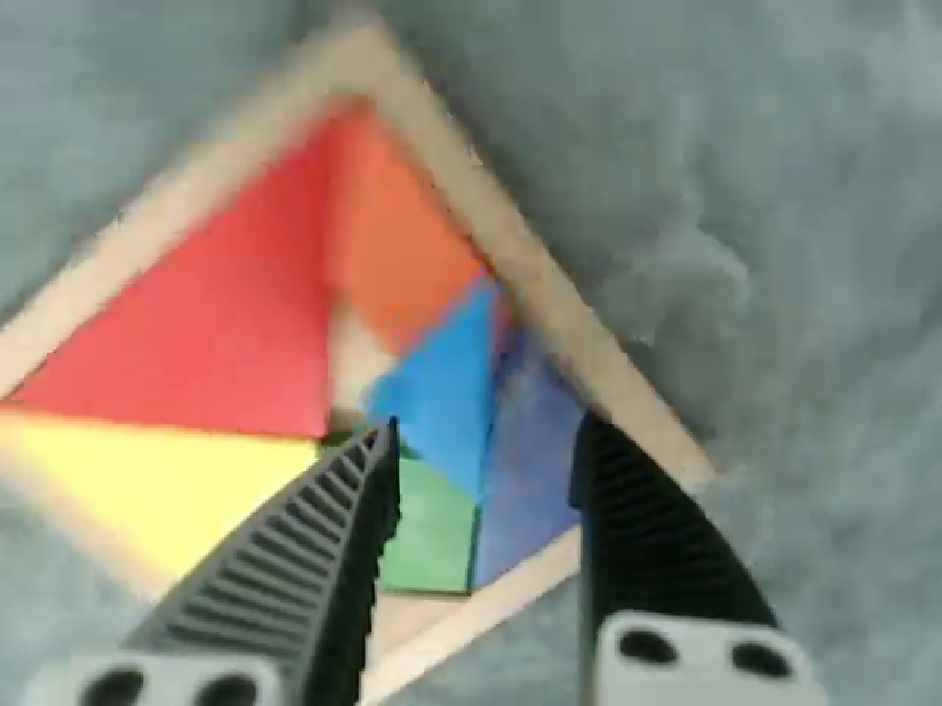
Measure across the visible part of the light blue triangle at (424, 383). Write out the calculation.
True size ≈ 2.4 cm
Endpoints: (380, 378), (492, 392)
Size in the image = √((492 - 380)² + (392 - 378)²) = 113 px
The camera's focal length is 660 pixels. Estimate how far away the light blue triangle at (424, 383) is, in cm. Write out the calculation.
Distance = focal length · true size / size in the image = 660 · 2.4 / 113 = 14.0 cm
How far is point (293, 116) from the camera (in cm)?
12.5
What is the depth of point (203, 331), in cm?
13.7
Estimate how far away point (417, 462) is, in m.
0.147
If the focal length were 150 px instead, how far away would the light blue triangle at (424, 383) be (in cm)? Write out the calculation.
Distance = focal length · true size / size in the image = 150 · 2.4 / 113 = 3.2 cm
